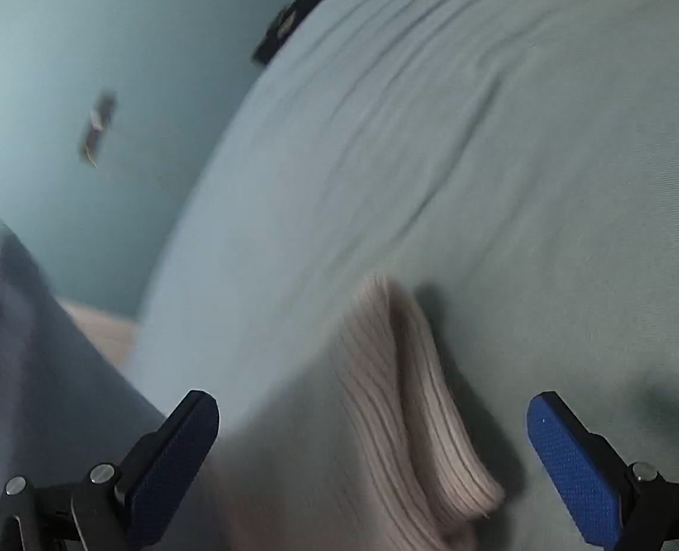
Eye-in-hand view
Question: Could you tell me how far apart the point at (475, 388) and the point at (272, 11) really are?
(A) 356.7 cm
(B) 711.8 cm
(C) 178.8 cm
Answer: (C) 178.8 cm

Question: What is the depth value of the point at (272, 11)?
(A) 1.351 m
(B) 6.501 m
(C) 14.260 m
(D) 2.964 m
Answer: (A) 1.351 m

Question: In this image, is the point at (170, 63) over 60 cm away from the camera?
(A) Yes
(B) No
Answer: (A) Yes

